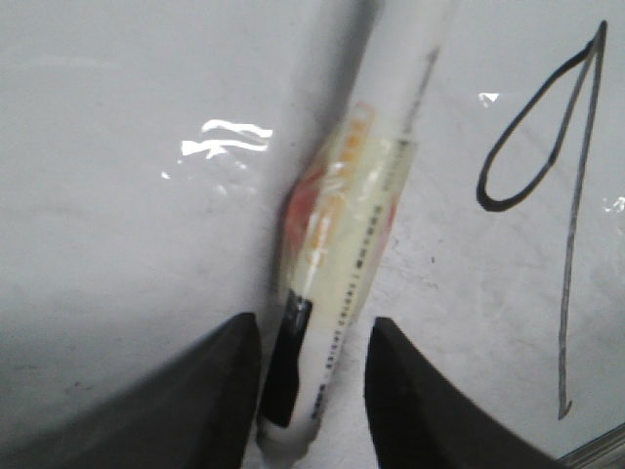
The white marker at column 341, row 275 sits four inches from the camera.
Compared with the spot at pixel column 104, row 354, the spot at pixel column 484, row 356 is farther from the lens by two inches.
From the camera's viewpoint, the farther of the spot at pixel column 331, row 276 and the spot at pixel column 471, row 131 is the spot at pixel column 471, row 131.
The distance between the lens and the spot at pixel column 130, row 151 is four inches.
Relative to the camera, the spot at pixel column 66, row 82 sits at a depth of four inches.
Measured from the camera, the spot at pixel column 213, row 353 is four inches away.
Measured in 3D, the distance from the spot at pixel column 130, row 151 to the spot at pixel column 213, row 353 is two inches.
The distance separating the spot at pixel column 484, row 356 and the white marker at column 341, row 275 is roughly four inches.
